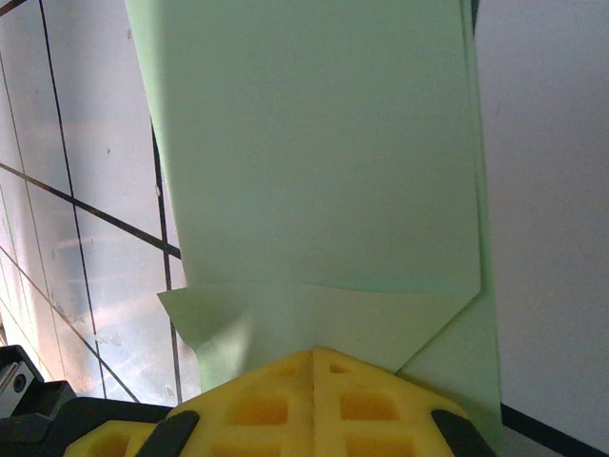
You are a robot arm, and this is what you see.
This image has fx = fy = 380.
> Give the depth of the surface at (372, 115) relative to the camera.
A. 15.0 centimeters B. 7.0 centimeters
B.
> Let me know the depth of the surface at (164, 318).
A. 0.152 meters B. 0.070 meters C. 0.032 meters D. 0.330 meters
A.
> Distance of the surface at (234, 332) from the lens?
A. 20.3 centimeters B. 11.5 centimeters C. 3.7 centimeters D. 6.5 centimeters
B.
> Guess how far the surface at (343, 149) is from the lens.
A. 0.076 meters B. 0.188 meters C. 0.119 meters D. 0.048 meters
A.
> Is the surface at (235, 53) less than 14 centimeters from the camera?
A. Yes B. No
A.
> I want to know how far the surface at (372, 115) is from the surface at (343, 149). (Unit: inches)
0.4 inches.
